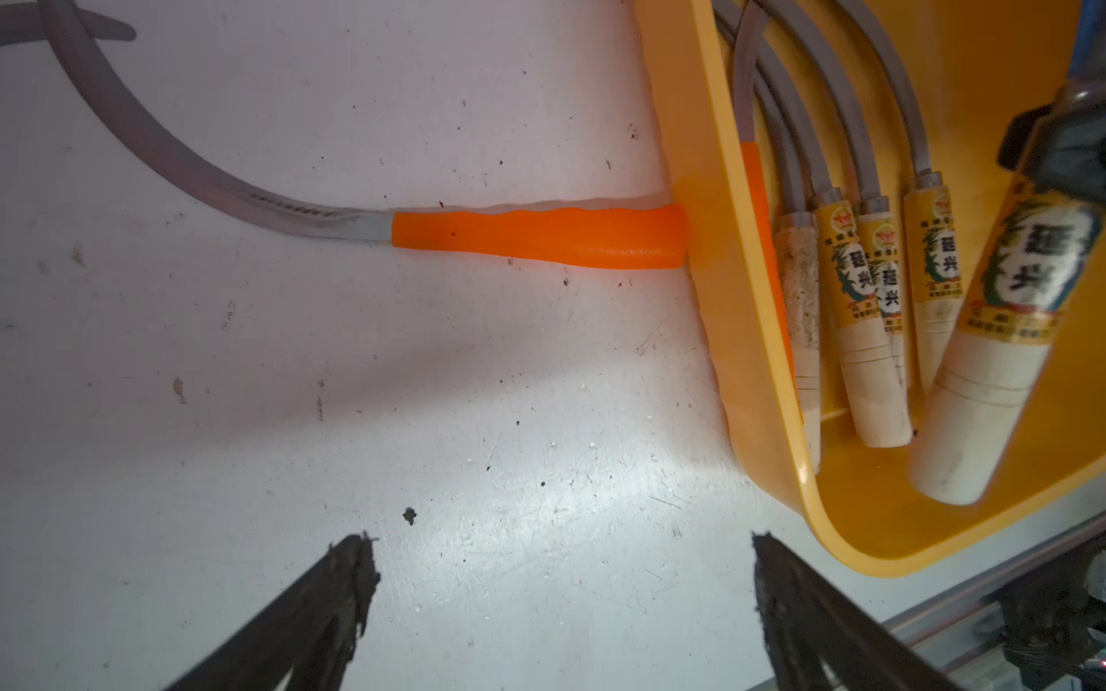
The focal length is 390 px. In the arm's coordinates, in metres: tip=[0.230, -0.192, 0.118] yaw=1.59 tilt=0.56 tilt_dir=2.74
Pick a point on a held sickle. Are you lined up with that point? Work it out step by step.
Held sickle: at (1006, 334)
Spot straight below the gripper: (502, 452)
Offset right in the image: about 0.171 m
Offset up in the image: about 0.052 m
Image right, in the arm's axes = (cos(yaw), sin(yaw)) = (cos(1.59), sin(1.59)) = (-0.019, 1.000)
Image up, in the arm's axes = (-sin(yaw), cos(yaw)) = (-1.000, -0.019)
Move = offset right * image right + offset up * image up = 0.171 * (-0.019, 1.000) + 0.052 * (-1.000, -0.019) = (-0.055, 0.170) m
Target = tip + move = (0.230, -0.192) + (-0.055, 0.170) = (0.175, -0.022) m
Length of the move = sqrt((-0.055)^2 + 0.170^2) = 0.179 m
Lined up (within 0.02 m)? 0.179 >= 0.02, so no
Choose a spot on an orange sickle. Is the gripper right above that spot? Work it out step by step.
Orange sickle: at (538, 238)
Spot straight below the gripper: (502, 452)
Offset right in the image: about 0.016 m
Offset up in the image: about 0.100 m
Image right, in the arm's axes = (cos(yaw), sin(yaw)) = (cos(1.59), sin(1.59)) = (-0.019, 1.000)
Image up, in the arm's axes = (-sin(yaw), cos(yaw)) = (-1.000, -0.019)
Move = offset right * image right + offset up * image up = 0.016 * (-0.019, 1.000) + 0.100 * (-1.000, -0.019) = (-0.100, 0.014) m
Target = tip + move = (0.230, -0.192) + (-0.100, 0.014) = (0.130, -0.178) m
Length of the move = sqrt((-0.100)^2 + 0.014^2) = 0.101 m
Lined up (within 0.02 m)? 0.101 >= 0.02, so no
